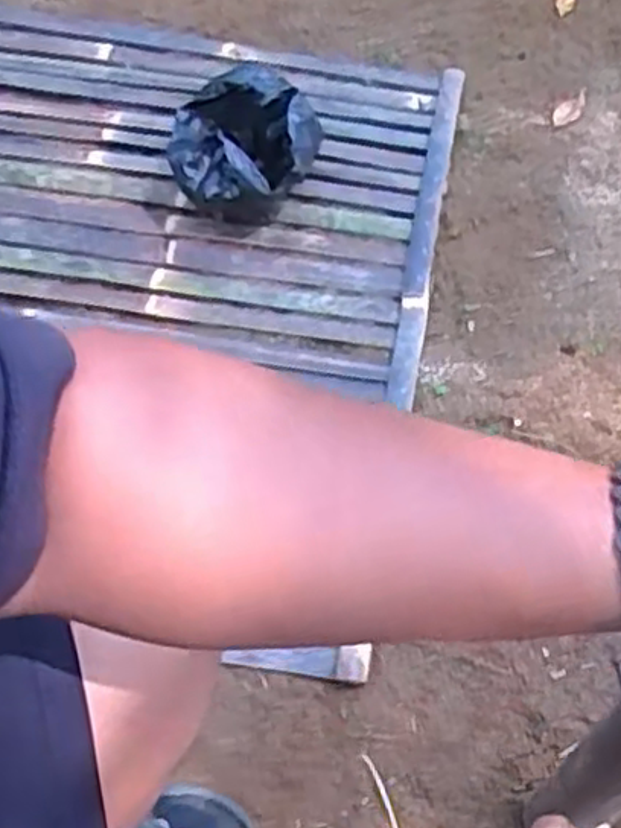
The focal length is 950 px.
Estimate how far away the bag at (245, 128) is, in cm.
112.8
